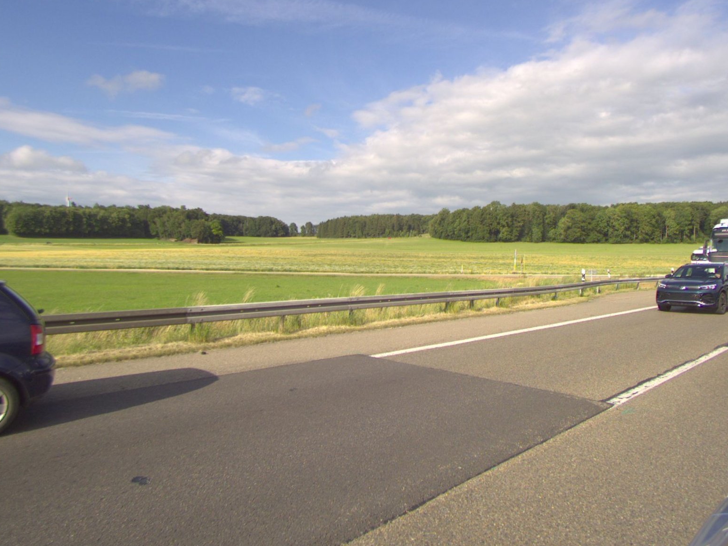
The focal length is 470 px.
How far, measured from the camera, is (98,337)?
10.8m

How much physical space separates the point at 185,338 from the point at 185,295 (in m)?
30.5

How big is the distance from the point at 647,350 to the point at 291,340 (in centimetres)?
666

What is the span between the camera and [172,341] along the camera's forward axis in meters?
8.79

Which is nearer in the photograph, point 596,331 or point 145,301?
point 596,331

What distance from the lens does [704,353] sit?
796cm

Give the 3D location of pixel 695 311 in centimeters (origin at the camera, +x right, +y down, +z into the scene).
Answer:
(1091, 123, 1539)

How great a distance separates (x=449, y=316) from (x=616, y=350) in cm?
548

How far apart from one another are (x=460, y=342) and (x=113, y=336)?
9.00m

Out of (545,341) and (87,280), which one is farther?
(87,280)

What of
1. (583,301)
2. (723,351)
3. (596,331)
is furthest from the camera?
(583,301)

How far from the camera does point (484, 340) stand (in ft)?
31.5

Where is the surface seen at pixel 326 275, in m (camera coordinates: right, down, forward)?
(-5.09, 0.29, 64.25)

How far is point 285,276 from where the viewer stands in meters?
63.9

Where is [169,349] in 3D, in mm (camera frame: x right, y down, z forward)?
(-3402, 1283, 8213)

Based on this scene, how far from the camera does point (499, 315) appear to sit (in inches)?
570

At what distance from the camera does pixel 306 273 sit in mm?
65261

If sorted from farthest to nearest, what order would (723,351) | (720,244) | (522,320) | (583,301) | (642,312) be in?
(720,244) > (583,301) > (642,312) > (522,320) > (723,351)

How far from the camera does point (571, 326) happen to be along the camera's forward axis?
1171 centimetres

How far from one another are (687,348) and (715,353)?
1.68 ft

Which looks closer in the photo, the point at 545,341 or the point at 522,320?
the point at 545,341

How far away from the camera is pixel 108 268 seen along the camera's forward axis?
7912cm

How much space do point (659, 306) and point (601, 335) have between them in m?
9.35
